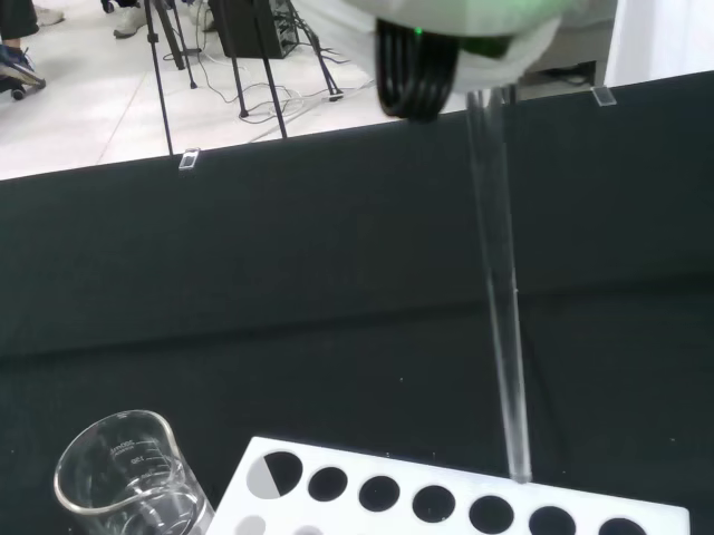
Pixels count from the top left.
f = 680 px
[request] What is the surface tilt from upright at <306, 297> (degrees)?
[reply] 90°
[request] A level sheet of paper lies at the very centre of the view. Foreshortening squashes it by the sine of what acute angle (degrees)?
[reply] 39°
